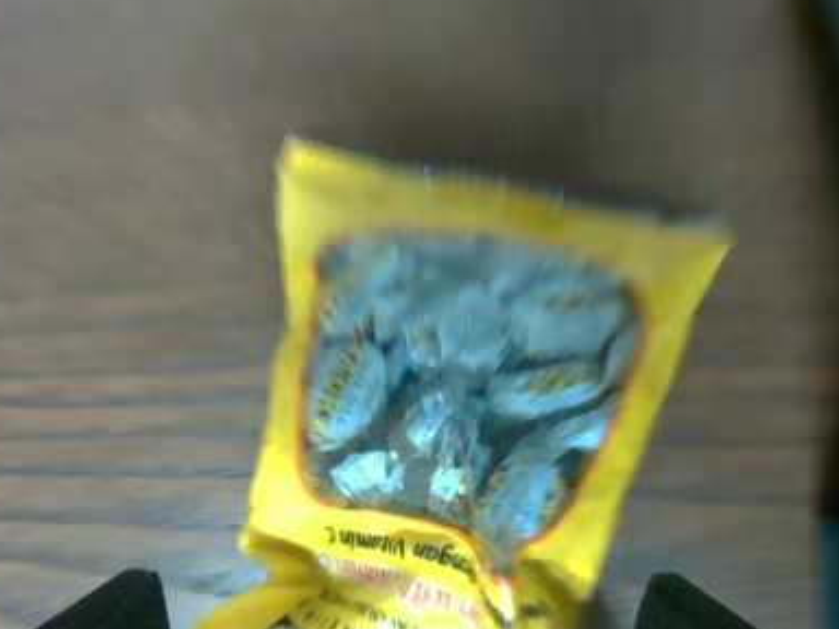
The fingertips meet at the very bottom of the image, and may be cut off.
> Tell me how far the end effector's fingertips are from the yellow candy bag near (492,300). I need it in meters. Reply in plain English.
The gap between the jaw tips and the yellow candy bag is about 0.078 m.
